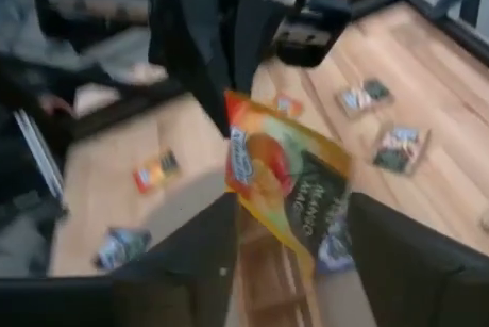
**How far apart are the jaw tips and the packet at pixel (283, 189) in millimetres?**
27 millimeters

